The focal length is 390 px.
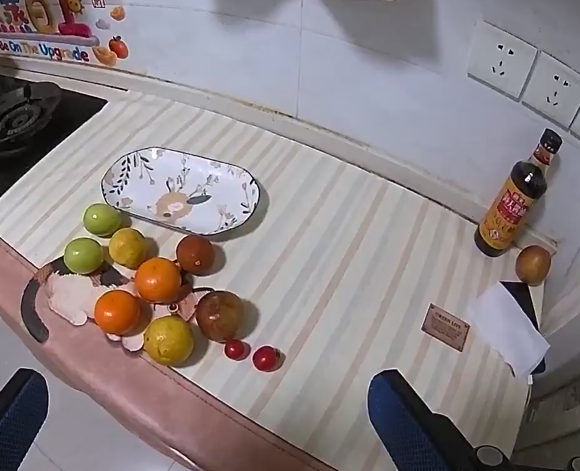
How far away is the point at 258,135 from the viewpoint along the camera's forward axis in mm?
753

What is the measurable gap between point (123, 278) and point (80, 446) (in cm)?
88.1

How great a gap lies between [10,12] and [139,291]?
0.98 m

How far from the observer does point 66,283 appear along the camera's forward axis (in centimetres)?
52.1

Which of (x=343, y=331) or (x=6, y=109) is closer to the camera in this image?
(x=343, y=331)

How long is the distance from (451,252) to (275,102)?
1.369 feet

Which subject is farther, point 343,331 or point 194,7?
point 194,7

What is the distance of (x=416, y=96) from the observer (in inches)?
22.50

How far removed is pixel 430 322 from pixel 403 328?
0.151 feet

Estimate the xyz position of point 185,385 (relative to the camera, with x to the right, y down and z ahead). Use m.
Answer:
(-0.128, 0.191, 0.455)

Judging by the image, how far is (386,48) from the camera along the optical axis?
534 mm

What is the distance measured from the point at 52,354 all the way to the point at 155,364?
16.0 centimetres

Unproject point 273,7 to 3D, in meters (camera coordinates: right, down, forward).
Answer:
(-0.008, -0.371, 0.557)

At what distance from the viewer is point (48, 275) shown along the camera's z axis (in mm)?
526

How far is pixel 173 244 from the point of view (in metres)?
0.58

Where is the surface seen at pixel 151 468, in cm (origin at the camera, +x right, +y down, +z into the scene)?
(-40.2, 72.9, 100.0)

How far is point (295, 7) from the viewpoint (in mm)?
543

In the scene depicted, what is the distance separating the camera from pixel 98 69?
0.83 meters

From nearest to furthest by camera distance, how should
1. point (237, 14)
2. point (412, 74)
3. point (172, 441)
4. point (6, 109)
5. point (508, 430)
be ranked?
point (172, 441)
point (508, 430)
point (412, 74)
point (237, 14)
point (6, 109)

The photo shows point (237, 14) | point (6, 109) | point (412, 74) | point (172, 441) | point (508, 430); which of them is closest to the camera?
point (172, 441)

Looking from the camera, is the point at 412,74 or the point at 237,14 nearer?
the point at 412,74

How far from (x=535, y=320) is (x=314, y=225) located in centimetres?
41.4

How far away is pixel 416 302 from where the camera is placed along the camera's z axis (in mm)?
559
